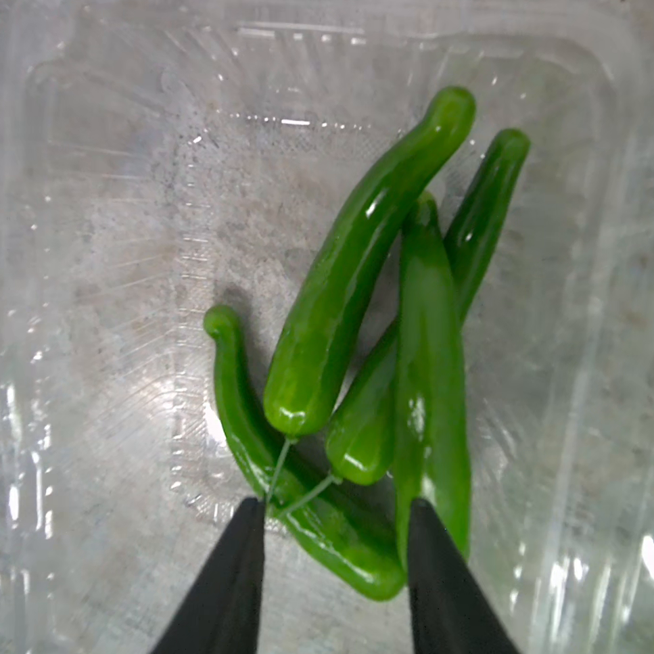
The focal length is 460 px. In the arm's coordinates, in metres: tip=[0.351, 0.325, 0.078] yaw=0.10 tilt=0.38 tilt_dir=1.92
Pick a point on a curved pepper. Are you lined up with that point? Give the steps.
Curved pepper: at (235, 393)
Going straight down, the gripper lands at: (364, 438)
Gap right in the image ≈ -0.044 m
Gap up in the image ≈ 0.004 m
Image right, in the arm's axes = (cos(yaw), sin(yaw)) = (cos(0.10), sin(0.10)) = (0.995, 0.100)
Image up, in the arm's axes = (-sin(yaw), cos(yaw)) = (-0.100, 0.995)
Move = gap right × image right + gap up × image up = -0.044 × (0.995, 0.100) + 0.004 × (-0.100, 0.995) = (-0.044, 0.000) m
Target = tip + move = (0.351, 0.325) + (-0.044, 0.000) = (0.307, 0.325) m
Distance to move = √((-0.044)² + 0.000²) = 0.044 m
Lined up (within 0.02 m)? 0.044 ≥ 0.02, so no
